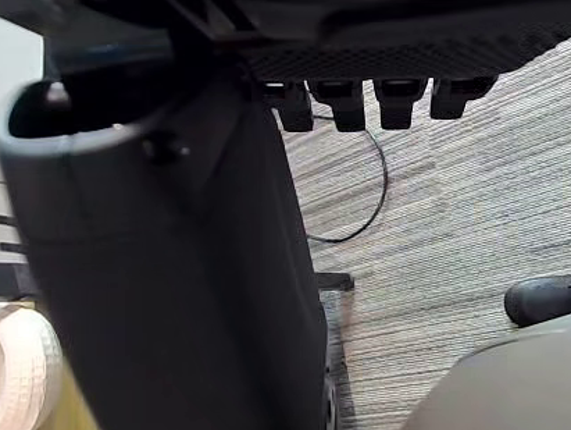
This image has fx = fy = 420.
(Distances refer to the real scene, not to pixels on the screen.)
Between pixel x=128, y=404 and pixel x=395, y=262, the distance is 0.63 m.
Between pixel x=459, y=60 and pixel x=500, y=427, the distance is 0.08 m.
Between pixel x=467, y=174 and pixel x=328, y=287, the distance is 0.27 m.
The depth offset of pixel x=395, y=262 relative to pixel x=459, y=60 is 0.59 m.
From the lens, pixel x=500, y=427 is about 0.09 m away.
